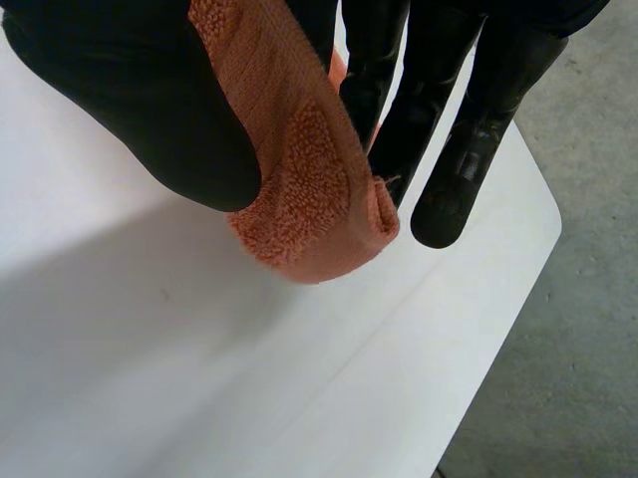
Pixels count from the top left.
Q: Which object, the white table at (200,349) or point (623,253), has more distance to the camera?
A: Point (623,253).
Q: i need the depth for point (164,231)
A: About 25.6 centimetres.
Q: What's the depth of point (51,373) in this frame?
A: About 20.5 centimetres.
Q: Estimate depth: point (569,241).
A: About 69.8 centimetres.
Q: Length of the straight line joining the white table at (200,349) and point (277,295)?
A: About 6.6 centimetres.
